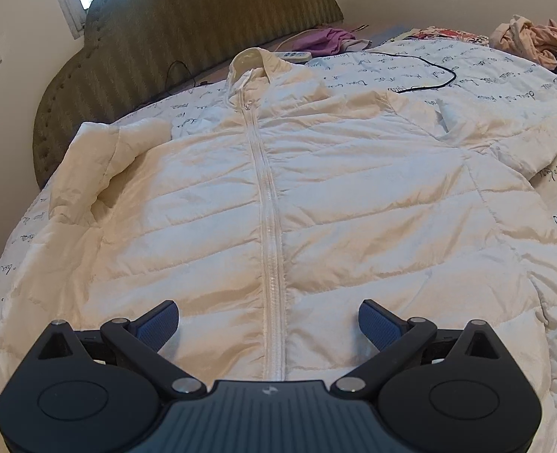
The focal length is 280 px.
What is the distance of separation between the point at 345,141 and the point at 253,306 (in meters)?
0.221

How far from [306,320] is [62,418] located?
0.155 m

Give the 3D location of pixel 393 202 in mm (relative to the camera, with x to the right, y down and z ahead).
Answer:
(101, -22, 229)

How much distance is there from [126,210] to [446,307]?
13.77 inches

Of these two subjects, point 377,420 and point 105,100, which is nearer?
point 377,420

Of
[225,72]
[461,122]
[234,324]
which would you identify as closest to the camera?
[234,324]

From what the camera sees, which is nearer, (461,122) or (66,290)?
(66,290)

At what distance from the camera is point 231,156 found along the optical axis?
0.341 meters

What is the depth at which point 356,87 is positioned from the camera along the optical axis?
452 millimetres

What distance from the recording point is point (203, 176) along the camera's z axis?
12.88 inches

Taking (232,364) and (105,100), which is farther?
(105,100)

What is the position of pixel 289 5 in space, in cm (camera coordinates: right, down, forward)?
(7.9, -133.8, 129.8)

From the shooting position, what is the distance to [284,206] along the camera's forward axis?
0.257 meters

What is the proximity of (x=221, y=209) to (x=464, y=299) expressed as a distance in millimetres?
230

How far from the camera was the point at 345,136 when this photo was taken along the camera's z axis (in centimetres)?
32.2

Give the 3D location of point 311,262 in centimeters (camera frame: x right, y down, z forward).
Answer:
(2.5, 2.7, 20.6)

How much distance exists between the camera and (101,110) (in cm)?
80.2

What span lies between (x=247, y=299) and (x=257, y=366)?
5.2 centimetres

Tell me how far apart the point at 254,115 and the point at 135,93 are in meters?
0.783

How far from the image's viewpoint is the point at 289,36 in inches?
54.45

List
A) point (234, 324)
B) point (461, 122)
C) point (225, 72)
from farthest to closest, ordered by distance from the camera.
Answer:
1. point (225, 72)
2. point (461, 122)
3. point (234, 324)

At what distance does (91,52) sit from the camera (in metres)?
0.679

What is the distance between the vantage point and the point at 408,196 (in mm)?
230
